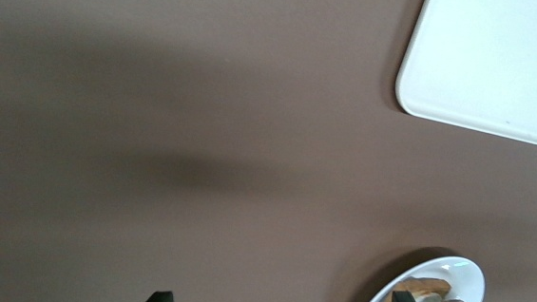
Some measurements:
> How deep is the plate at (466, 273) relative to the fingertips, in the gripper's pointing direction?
Roughly 32.2 cm.
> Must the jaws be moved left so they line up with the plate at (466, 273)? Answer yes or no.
No
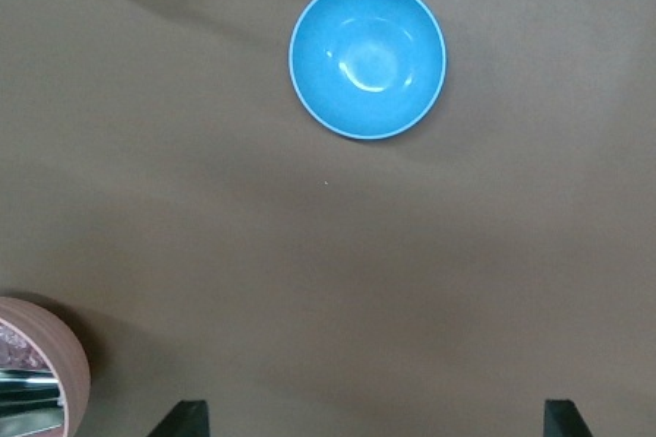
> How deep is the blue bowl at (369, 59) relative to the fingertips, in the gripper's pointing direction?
Roughly 37.0 cm.
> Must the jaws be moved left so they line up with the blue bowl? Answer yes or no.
Yes
